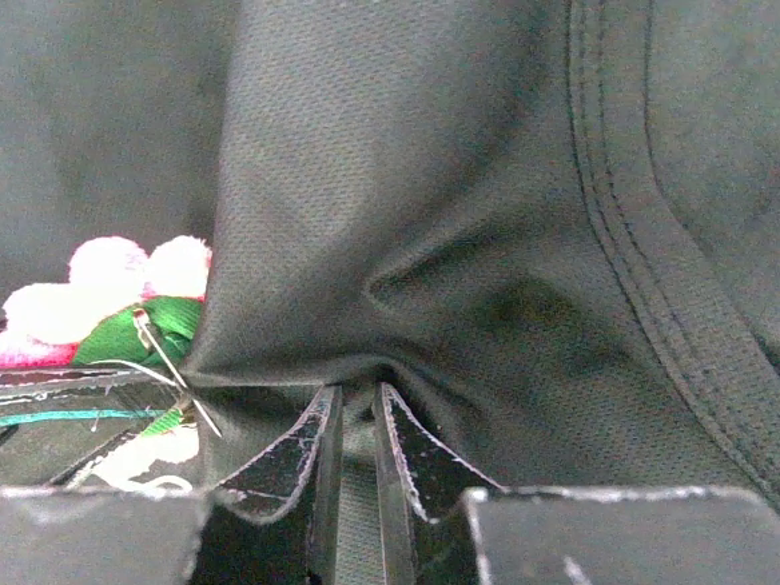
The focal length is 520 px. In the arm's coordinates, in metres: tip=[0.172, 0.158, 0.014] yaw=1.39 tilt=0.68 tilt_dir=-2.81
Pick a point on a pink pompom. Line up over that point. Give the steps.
Pink pompom: pixel (4, 350)
Going straight down, the gripper lands at: (359, 394)
Offset right in the picture ≈ -0.060 m
Offset up in the picture ≈ 0.024 m
Picture right, in the arm's axes = (cos(yaw), sin(yaw)) = (cos(1.39), sin(1.39)) = (0.180, 0.984)
Picture up, in the arm's axes = (-sin(yaw), cos(yaw)) = (-0.984, 0.180)
Move = offset right × picture right + offset up × picture up = -0.060 × (0.180, 0.984) + 0.024 × (-0.984, 0.180) = (-0.034, -0.055) m
Goal = tip + move = (0.172, 0.158) + (-0.034, -0.055) = (0.138, 0.103) m
Distance to move = √((-0.034)² + (-0.055)²) = 0.065 m
Already lined up (within 0.02 m)? 0.065 ≥ 0.02, so no
